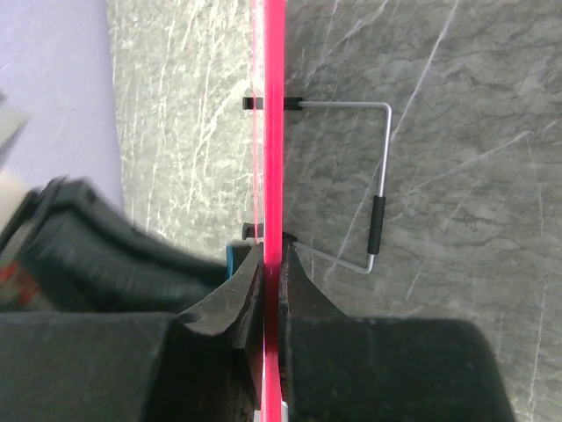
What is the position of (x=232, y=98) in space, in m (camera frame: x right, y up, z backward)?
(-0.071, 0.140, -0.435)

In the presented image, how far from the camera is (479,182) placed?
0.243m

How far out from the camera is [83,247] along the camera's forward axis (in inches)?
6.31

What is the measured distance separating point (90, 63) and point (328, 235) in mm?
673

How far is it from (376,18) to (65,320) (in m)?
0.312

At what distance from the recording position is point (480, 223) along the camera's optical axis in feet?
0.809

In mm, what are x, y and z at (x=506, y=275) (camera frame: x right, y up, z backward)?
(153, -46, -240)

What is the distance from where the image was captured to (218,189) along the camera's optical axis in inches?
19.31

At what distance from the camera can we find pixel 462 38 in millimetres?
237

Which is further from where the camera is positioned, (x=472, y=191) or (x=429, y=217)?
(x=429, y=217)

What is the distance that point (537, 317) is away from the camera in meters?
0.230

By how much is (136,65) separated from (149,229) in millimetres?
315

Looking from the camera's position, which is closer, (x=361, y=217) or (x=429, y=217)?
(x=429, y=217)

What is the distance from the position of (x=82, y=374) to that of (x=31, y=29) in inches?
33.47

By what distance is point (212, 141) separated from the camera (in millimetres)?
483

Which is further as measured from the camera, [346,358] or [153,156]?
[153,156]

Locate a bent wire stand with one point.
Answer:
(378, 201)

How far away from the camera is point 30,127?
675 mm

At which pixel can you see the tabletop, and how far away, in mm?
(456, 132), 249 mm
